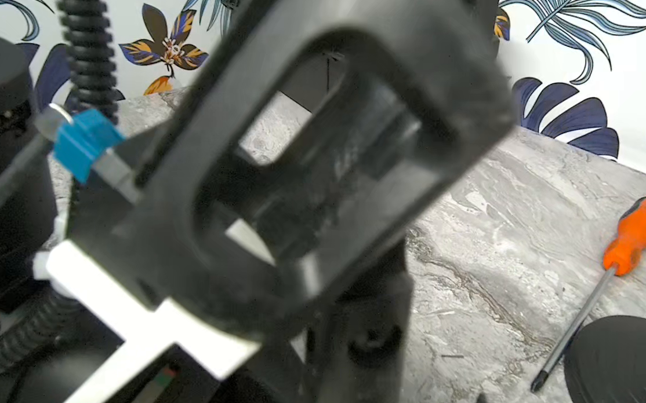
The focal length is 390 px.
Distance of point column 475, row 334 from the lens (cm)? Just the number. 26.7
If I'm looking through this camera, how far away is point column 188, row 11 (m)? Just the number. 0.671
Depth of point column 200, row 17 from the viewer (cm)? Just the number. 68.6
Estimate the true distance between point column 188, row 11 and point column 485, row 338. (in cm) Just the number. 64.8
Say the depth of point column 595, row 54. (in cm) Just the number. 48.6
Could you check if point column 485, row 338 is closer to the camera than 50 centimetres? yes
